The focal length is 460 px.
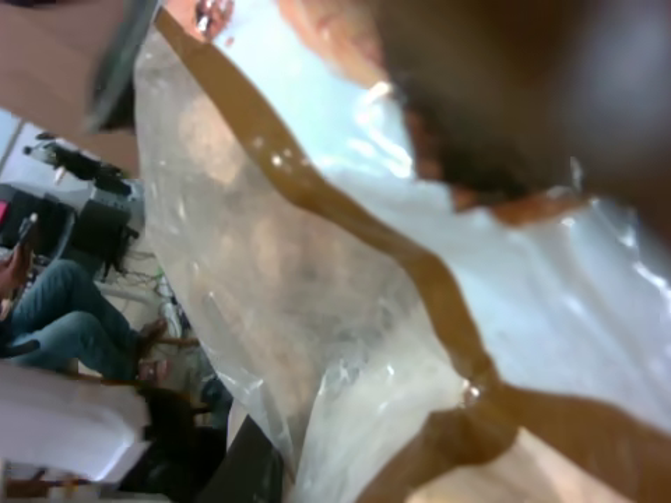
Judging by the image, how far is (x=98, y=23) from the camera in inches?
26.12

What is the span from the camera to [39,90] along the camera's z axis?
2.228ft

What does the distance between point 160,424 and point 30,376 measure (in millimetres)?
113

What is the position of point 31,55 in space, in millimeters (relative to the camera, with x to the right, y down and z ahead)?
(-460, -297, 664)

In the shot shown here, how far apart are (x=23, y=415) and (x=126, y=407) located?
0.078 meters

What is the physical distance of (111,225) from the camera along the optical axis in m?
3.470

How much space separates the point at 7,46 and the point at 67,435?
2.011 ft

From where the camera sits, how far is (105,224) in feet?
11.306

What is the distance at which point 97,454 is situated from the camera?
14.38 inches

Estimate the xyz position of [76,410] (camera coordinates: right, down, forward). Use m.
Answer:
(-0.211, 0.129, 0.360)

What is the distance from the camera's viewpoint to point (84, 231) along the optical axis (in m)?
3.335

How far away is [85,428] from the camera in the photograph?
14.22 inches

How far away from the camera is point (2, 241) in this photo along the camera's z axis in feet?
7.815

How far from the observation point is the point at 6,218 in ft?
7.904

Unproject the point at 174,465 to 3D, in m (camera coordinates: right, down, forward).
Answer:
(-0.145, 0.193, 0.402)
